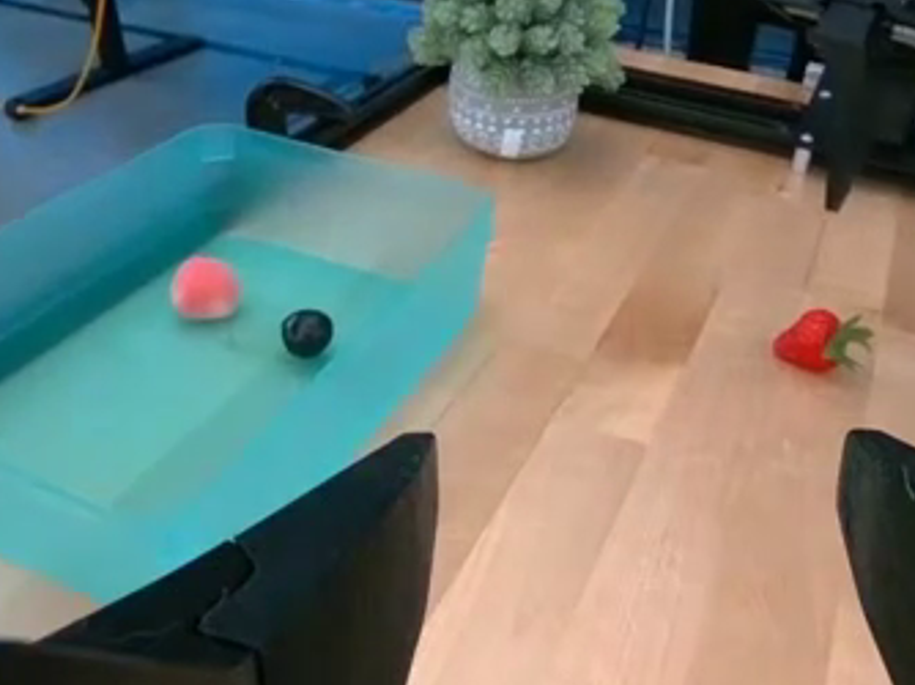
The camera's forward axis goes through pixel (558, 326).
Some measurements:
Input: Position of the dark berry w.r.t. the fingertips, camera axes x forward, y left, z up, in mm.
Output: (321, 130, 21)
